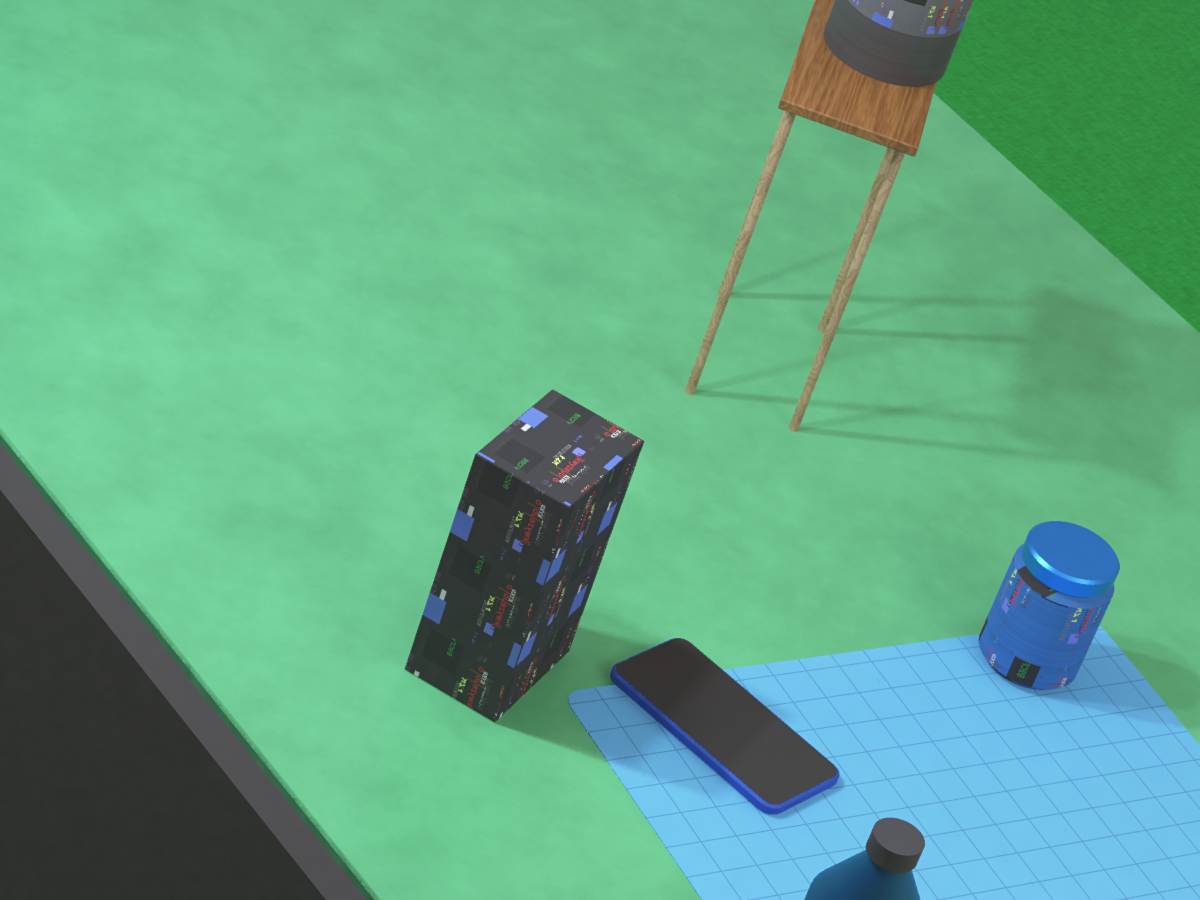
distance camera to the spot at 107,176:
2.79 m.
the box at 523,554 distance to camera:
2.37 m.
lens-to-spot at 917,62 distance:
2.68 m.
sensor-to-phone at 725,725 distance:
2.48 m.
the spot at 854,251/the spot at 800,793 farther from lens:
The spot at 854,251.
measured depth of the jar at 1049,605:
2.57 m.
